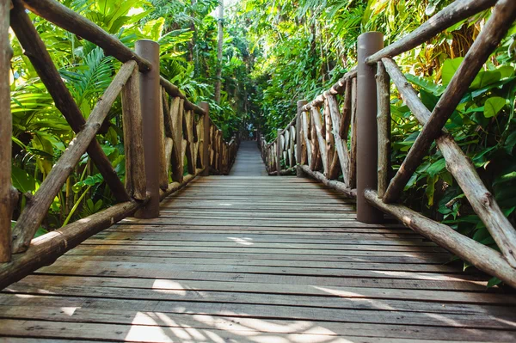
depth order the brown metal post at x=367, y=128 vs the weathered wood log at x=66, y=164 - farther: The brown metal post
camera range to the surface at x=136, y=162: 2.8 m
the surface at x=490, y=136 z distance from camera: 2.1 m
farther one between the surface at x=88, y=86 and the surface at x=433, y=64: The surface at x=433, y=64
